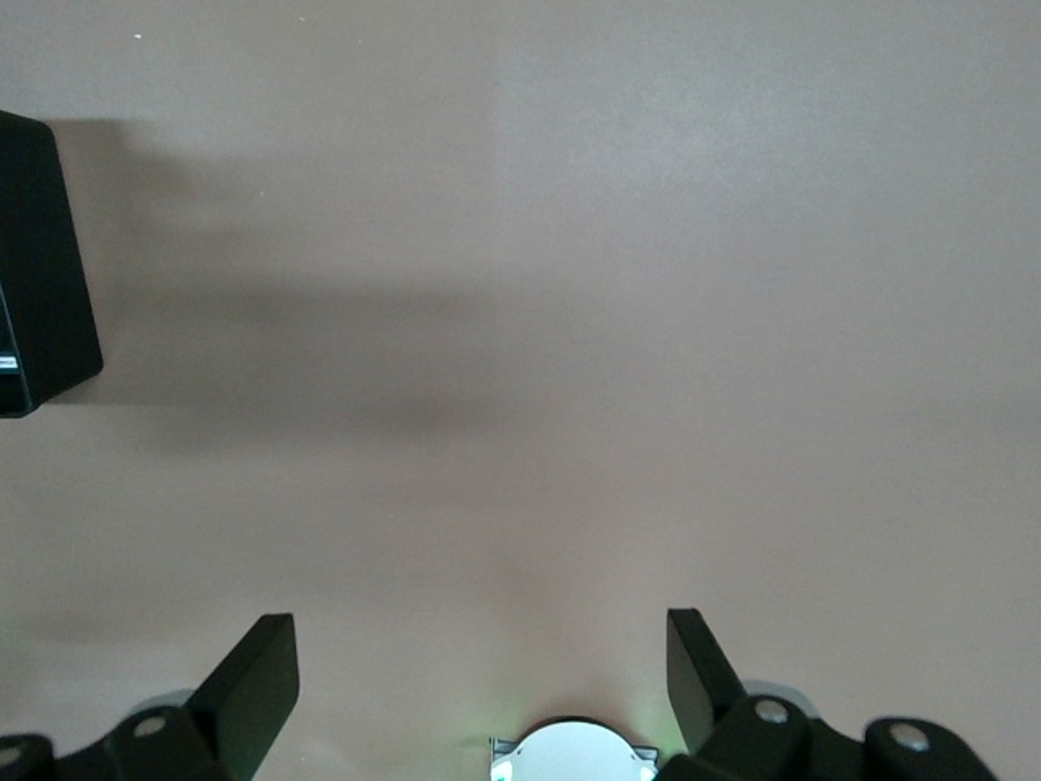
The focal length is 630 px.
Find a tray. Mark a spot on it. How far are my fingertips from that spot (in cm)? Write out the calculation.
Where the fingertips would meet: pixel (483, 622), depth ~ 16.4 cm
Tray: pixel (41, 259), depth ~ 51.7 cm
Forward = object depth - fingertip depth = 51.7 - 16.4 = 35.3 cm
Right of the fingertips ~ -39.0 cm
Down from the fingertips ~ -17.0 cm
Total distance = sqrt(forward**2 + right**2 + down**2) = sqrt(35.3**2 + (-39.0)**2 + (-17.0)**2) = 55.3 cm
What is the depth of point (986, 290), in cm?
53.6
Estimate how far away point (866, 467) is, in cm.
58.9
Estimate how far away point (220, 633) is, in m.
0.685
